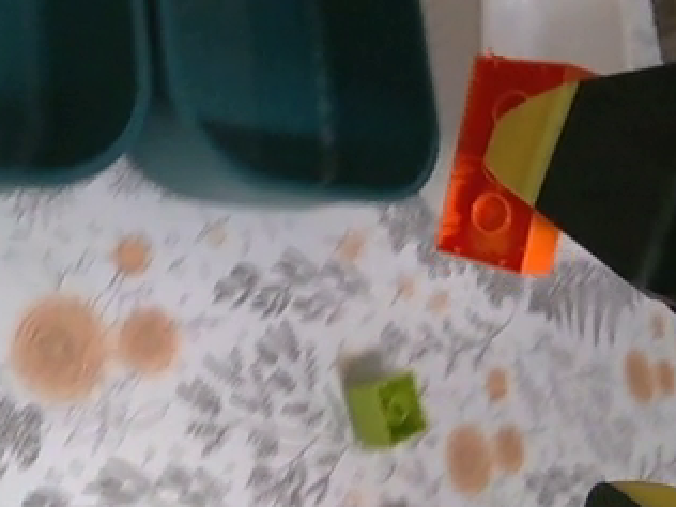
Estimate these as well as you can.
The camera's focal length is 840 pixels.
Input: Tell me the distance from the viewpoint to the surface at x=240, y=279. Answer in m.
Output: 0.399 meters
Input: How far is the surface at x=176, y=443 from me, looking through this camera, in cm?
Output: 35.6 centimeters
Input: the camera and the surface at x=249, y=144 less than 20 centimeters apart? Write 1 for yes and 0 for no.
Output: 0
